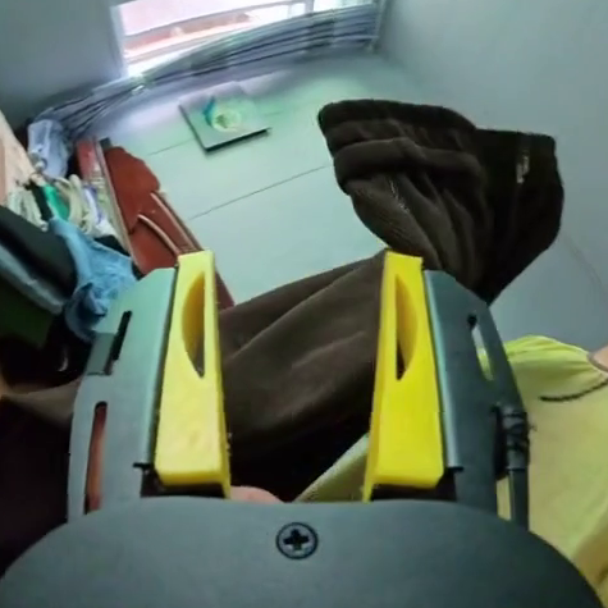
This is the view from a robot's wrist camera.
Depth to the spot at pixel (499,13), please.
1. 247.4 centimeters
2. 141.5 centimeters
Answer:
2. 141.5 centimeters
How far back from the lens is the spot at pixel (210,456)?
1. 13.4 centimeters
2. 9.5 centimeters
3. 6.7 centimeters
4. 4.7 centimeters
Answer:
3. 6.7 centimeters
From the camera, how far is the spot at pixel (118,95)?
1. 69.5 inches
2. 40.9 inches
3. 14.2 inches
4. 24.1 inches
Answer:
1. 69.5 inches
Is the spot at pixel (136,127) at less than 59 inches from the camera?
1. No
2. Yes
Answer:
1. No
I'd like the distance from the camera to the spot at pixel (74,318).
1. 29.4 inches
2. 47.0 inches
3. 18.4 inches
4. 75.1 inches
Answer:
1. 29.4 inches
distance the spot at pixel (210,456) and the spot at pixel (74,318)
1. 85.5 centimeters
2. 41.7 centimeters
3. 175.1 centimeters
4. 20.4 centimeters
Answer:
1. 85.5 centimeters
